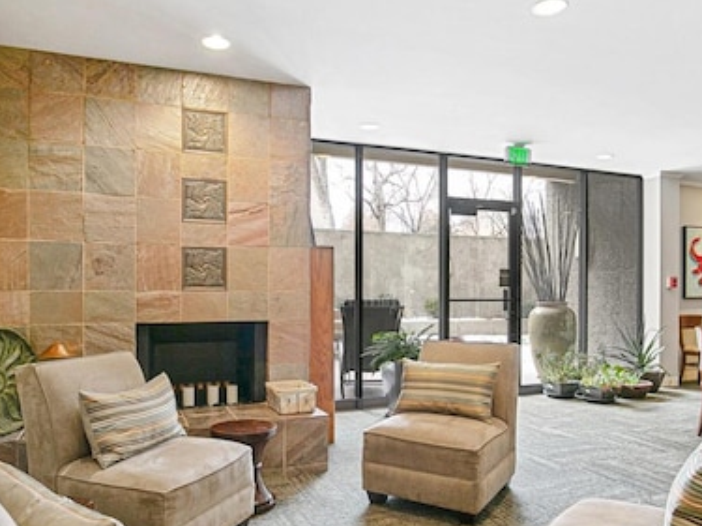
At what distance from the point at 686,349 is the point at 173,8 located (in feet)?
21.6

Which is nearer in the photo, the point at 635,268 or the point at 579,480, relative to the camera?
the point at 579,480

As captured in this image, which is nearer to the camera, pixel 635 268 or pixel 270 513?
pixel 270 513

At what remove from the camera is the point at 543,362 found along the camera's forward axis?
681 cm

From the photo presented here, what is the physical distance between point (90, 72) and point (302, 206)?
158 cm

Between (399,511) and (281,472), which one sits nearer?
(399,511)

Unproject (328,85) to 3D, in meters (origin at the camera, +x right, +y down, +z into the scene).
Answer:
(-0.16, -1.24, 4.32)

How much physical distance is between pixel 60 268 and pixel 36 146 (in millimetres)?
747

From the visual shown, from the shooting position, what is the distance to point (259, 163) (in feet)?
14.0

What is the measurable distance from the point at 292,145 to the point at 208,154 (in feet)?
1.95

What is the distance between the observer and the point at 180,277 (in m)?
4.06

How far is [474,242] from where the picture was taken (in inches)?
258

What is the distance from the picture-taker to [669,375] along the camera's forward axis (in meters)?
7.19

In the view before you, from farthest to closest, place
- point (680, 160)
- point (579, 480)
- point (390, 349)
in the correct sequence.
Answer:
point (680, 160) → point (390, 349) → point (579, 480)

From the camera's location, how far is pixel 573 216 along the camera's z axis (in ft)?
24.0

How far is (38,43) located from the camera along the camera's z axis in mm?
3662

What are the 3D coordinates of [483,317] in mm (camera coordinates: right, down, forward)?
(1437, 594, 6563)

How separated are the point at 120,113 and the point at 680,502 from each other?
3.67 meters

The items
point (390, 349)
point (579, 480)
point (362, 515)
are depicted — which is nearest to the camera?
point (362, 515)

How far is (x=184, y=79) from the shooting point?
13.5 feet

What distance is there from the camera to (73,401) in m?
2.75

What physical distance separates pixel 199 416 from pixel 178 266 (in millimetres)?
991

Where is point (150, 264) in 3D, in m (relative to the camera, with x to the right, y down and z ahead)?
(-1.30, 0.02, 3.99)
